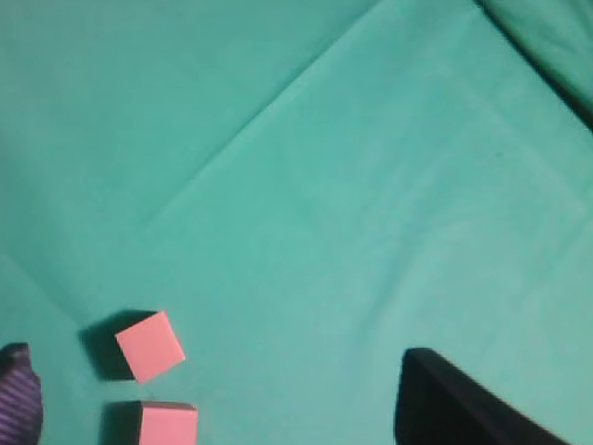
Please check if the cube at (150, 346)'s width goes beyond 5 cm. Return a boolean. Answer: False
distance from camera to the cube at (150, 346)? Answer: 12.1 in
